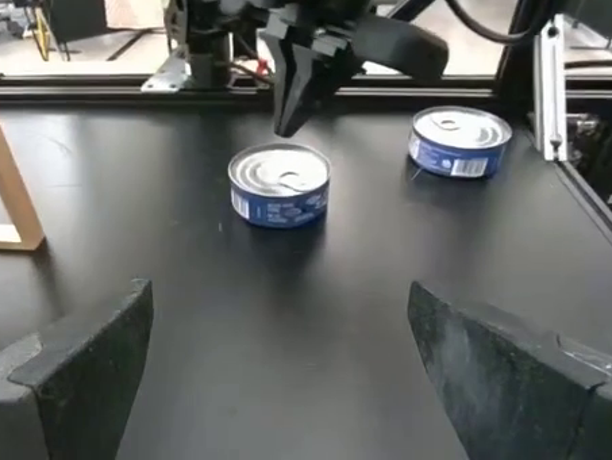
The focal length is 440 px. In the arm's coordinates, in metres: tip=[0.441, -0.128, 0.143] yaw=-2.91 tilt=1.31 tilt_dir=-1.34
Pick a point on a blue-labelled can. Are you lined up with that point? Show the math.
Blue-labelled can: at (278, 187)
Spot straight below the gripper: below the image
Offset right in the image ≈ 0.016 m
Offset up in the image ≈ 0.217 m
Image right, in the arm's axes = (cos(yaw), sin(yaw)) = (cos(-2.91), sin(-2.91)) = (-0.973, -0.230)
Image up, in the arm's axes = (-sin(yaw), cos(yaw)) = (0.230, -0.973)
Move = offset right × image right + offset up × image up = 0.016 × (-0.973, -0.230) + 0.217 × (0.230, -0.973) = (0.034, -0.215) m
Goal = tip + move = (0.441, -0.128) + (0.034, -0.215) = (0.475, -0.343) m
Distance to move = √(0.034² + (-0.215)²) = 0.218 m
Lined up (within 0.02 m)? 0.218 ≥ 0.02, so no
